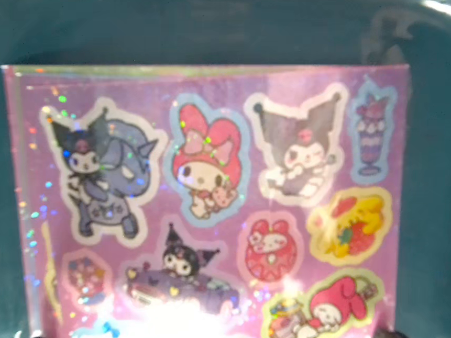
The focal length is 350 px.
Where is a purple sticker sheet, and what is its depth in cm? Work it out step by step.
Location: (208, 188)
Edge pixels: (24, 272), (396, 272)
Apparent size = 396 - 24 = 372 px
Physical size ~ 8.9 cm
Depth = focal length * physical size / apparent size = 350 * 8.9 / 372 = 8.4 cm
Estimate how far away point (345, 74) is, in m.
0.075
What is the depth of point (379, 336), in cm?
8.7
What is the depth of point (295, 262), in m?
0.083
